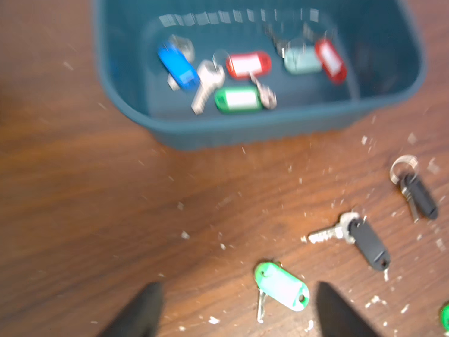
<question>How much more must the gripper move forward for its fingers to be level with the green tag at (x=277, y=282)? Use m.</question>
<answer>0.048 meters</answer>
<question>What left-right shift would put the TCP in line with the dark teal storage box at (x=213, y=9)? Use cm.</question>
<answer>left: 2.3 centimeters</answer>
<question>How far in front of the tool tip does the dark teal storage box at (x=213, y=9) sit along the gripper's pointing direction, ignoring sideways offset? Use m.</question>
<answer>0.210 meters</answer>
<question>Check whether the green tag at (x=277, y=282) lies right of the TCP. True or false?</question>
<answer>true</answer>
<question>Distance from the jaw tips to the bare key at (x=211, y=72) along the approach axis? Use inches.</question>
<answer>6.7 inches</answer>
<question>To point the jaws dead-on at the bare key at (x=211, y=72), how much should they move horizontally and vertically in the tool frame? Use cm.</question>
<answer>left: 2.4 centimeters, up: 7.7 centimeters</answer>
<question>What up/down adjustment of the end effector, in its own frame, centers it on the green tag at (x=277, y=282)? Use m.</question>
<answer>down: 0.064 meters</answer>
